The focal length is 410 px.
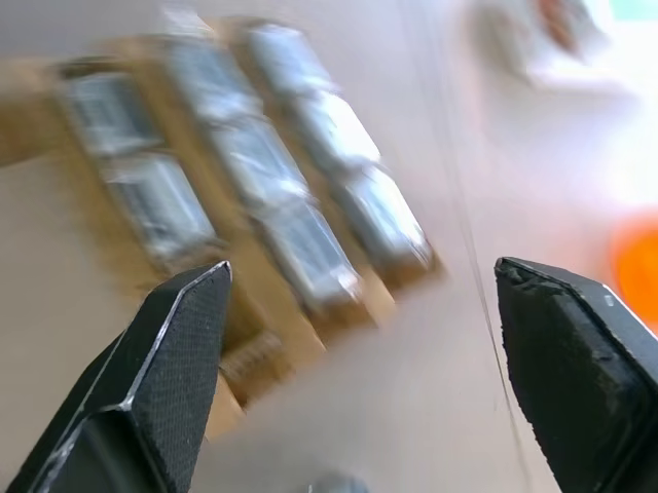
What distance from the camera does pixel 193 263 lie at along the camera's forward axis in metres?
0.171

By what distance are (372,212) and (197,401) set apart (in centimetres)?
14.0

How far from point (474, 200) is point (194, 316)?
235 millimetres

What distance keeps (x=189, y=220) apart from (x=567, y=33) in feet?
1.006

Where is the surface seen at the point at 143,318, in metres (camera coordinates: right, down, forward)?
(-0.030, 0.012, 0.068)

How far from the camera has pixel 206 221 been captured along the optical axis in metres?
0.177

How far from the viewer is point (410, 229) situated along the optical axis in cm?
20.1

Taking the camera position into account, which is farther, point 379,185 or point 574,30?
point 574,30

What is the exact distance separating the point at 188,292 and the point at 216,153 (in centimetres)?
12.3

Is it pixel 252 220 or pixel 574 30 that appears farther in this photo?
pixel 574 30

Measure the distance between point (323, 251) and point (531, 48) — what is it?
262 mm

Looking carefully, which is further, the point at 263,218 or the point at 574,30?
the point at 574,30

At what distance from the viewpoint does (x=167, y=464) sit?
6.3cm

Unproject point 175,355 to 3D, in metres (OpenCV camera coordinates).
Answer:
(-0.024, 0.018, 0.068)

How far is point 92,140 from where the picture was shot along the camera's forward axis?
6.85 inches

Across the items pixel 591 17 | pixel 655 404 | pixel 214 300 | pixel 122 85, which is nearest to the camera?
pixel 655 404

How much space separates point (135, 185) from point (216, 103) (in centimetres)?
5.4

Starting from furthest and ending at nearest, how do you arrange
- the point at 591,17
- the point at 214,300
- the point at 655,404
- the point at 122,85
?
the point at 591,17
the point at 122,85
the point at 214,300
the point at 655,404

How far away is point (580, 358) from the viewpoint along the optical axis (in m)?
0.064

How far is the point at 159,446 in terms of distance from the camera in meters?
0.061

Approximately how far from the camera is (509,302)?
9.1 cm

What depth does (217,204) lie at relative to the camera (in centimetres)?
18.1

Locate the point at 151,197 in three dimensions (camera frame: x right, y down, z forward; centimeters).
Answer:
(-7.3, -2.1, 17.3)
